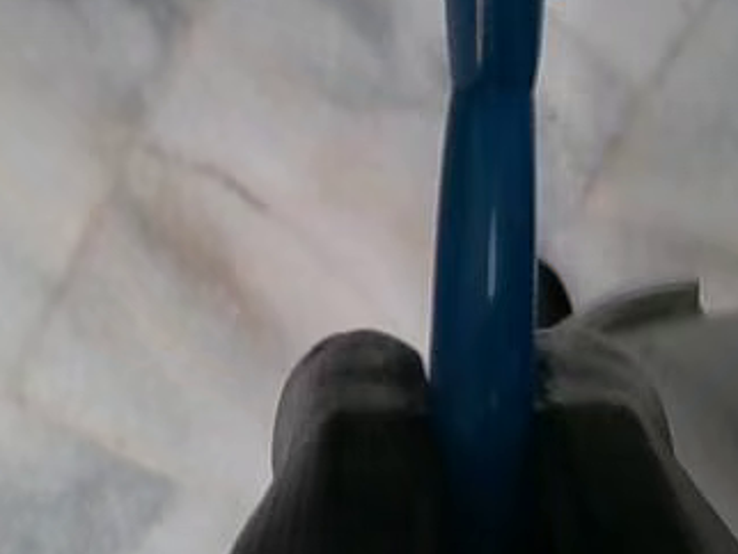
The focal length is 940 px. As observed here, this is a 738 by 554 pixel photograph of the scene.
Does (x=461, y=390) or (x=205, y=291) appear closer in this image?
(x=461, y=390)

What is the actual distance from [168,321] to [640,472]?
594 mm

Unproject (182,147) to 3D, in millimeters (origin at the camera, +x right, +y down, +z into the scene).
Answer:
(-124, -86, 633)

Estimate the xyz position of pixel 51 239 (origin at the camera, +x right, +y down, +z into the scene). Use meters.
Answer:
(-0.215, -0.025, 0.643)

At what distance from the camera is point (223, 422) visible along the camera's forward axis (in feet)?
2.110

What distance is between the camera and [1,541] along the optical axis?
66.1cm

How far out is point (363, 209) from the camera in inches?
24.69

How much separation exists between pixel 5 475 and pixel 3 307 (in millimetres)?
118

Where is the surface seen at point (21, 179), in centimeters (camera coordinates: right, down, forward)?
(-23.5, -6.5, 64.2)

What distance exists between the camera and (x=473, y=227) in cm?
8.1

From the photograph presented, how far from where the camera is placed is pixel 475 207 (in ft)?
0.266

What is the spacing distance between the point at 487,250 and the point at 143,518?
0.621 m

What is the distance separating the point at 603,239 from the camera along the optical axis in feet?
2.033

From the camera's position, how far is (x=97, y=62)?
0.634 m

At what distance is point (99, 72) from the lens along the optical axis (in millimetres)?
634

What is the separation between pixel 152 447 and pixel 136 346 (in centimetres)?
7.1

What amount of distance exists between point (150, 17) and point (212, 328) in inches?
8.32

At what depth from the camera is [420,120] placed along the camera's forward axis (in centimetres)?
62.1

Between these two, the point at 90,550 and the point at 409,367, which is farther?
the point at 90,550

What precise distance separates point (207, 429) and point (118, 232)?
14.8 cm
